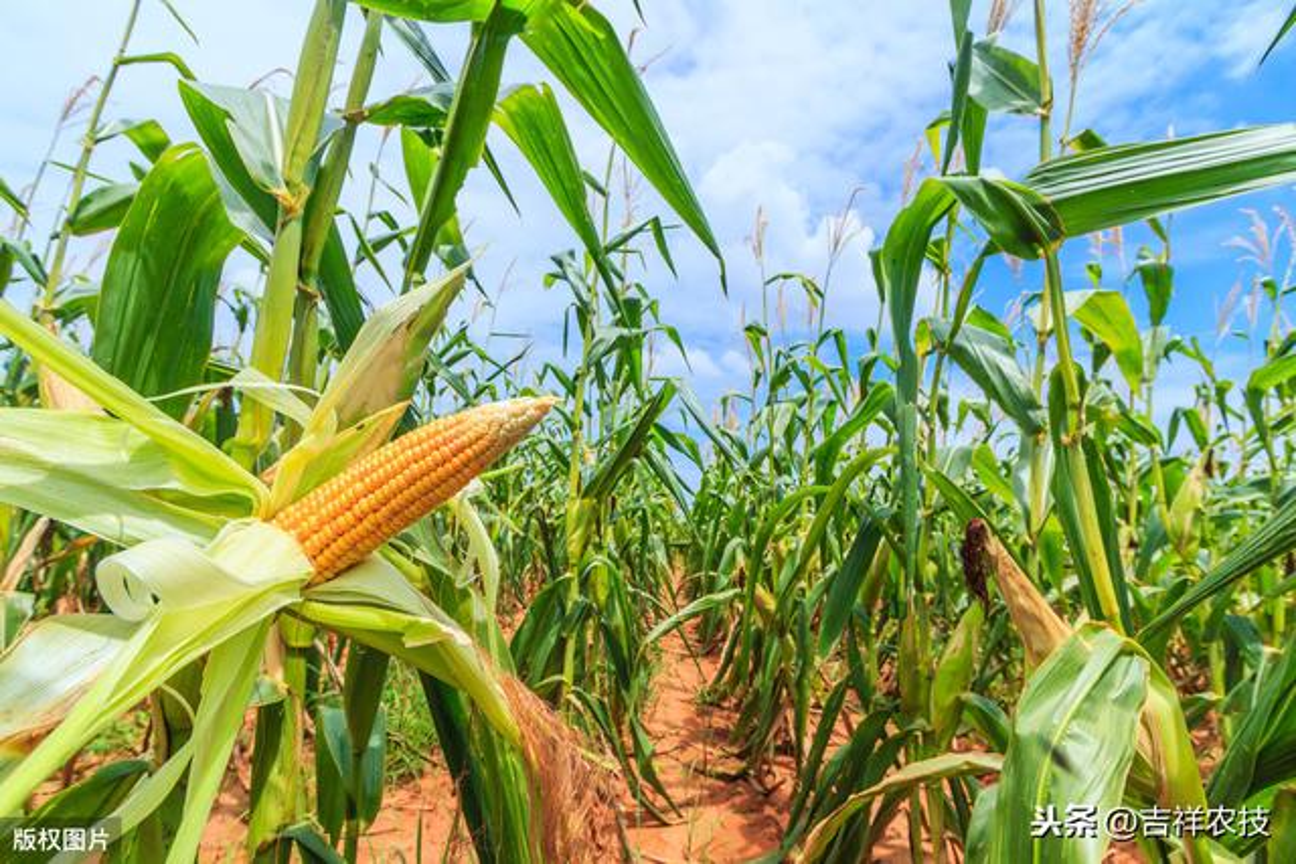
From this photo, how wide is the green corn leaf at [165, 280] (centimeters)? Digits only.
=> 7.9
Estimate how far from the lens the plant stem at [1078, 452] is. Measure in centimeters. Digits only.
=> 66.9
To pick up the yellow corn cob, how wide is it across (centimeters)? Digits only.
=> 4.6
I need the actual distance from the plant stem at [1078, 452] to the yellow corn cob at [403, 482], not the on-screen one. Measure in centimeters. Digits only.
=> 50.1
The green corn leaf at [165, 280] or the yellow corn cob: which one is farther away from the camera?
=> green corn leaf
